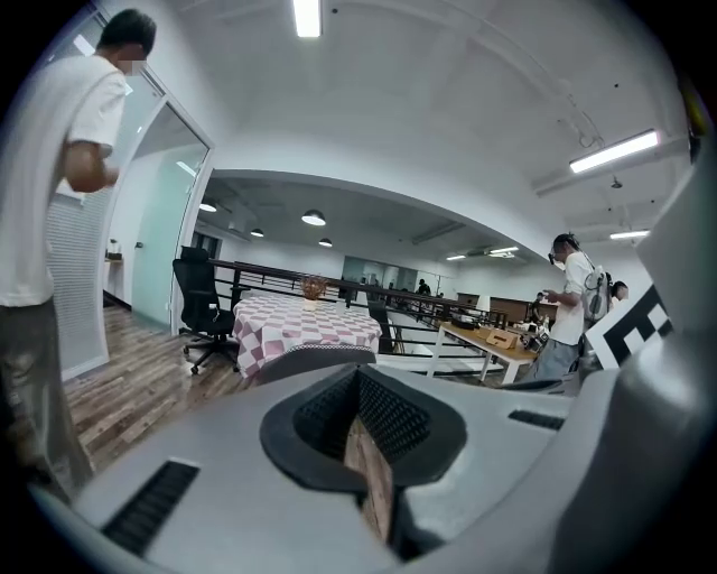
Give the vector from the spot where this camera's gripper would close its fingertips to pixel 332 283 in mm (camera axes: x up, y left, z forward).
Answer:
(65, 276, 1699)

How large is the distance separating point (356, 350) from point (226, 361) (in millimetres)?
1690

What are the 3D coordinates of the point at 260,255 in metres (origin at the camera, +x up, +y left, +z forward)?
(1.136, 3.764, 6.038)

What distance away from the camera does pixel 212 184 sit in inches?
138.15

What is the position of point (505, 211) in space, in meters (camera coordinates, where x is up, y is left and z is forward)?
(1.178, -2.401, 2.085)

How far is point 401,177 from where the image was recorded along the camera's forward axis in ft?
6.091

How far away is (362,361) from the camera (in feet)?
1.749

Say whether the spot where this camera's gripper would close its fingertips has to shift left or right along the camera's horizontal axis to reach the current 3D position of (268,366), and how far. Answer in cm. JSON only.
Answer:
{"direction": "left", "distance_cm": 29.0}

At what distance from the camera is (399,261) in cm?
664.4

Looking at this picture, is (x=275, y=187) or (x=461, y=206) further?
(x=275, y=187)

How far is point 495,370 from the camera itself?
2073 millimetres

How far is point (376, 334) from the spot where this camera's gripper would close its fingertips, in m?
0.933

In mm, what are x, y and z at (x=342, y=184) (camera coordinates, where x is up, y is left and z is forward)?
(1198, 177, 1856)

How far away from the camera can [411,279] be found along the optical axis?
275.72 inches

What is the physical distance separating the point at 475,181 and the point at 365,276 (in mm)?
5181

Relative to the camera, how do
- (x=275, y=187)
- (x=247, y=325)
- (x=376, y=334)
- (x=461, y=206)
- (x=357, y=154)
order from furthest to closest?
1. (x=275, y=187)
2. (x=461, y=206)
3. (x=357, y=154)
4. (x=376, y=334)
5. (x=247, y=325)

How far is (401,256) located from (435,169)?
4.797m

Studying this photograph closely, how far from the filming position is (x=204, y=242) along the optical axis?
4.873 meters

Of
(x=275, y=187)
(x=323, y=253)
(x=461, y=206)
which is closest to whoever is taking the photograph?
(x=461, y=206)

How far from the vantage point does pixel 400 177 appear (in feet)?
6.085

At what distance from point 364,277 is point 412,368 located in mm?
5043

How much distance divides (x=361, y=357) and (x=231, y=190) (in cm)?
596.3

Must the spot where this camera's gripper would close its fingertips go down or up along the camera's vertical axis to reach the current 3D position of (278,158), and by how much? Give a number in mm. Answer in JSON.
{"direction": "up", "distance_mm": 1581}

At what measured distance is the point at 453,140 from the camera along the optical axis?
190.0cm

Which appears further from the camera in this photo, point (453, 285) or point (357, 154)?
point (453, 285)

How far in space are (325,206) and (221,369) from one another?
5.052 m

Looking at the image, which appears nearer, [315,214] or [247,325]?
[247,325]
